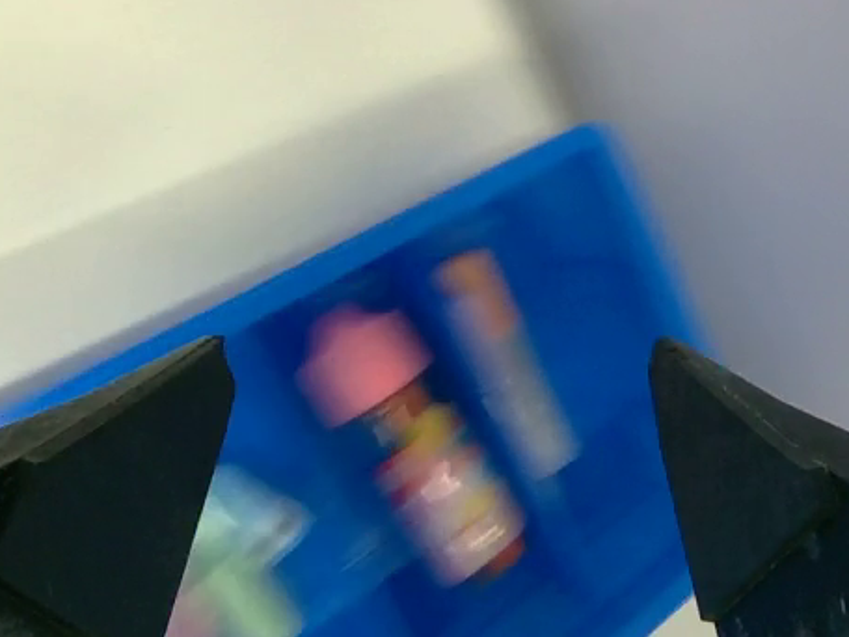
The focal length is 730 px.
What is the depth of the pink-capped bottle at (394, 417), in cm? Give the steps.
Actual size ≈ 12.7 cm
Edges: (332, 313), (487, 572)
Apparent size = √((487 − 332)² + (572 − 313)²) = 302 px
Distance = focal length × actual size / apparent size = 730 × 12.7 / 302 = 30.7 cm
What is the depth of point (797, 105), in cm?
30.6
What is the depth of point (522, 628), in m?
0.310
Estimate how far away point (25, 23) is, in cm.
28.8
